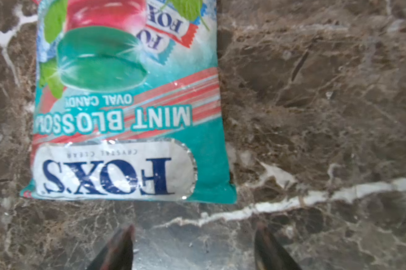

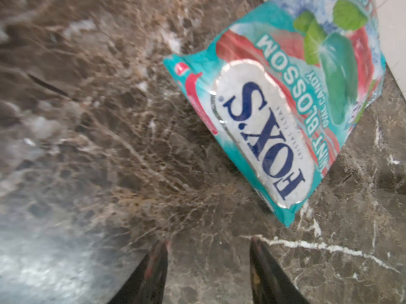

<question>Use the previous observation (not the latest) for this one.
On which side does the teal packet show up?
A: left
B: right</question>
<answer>A</answer>
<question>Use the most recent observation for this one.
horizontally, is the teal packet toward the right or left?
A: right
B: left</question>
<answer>A</answer>
